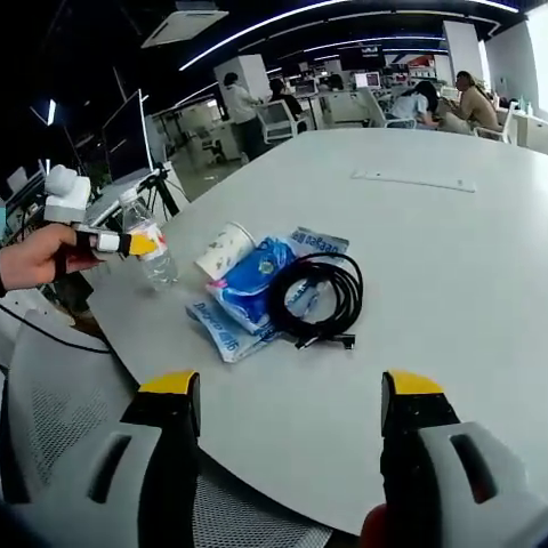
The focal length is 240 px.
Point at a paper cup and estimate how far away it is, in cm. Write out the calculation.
Pixel: (233, 242)
Endpoints: (204, 271), (246, 230)
Size in pixels = sqrt((246 - 204)^2 + (271 - 230)^2) = 59 px
Actual size: about 8.2 cm
Depth = focal length * actual size / size in pixels = 240 * 8.2 / 59 = 33.4 cm
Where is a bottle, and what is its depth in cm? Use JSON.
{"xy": [156, 263], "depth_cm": 33.9}
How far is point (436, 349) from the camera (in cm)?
19.1
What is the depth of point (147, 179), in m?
0.516
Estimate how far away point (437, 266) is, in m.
0.267
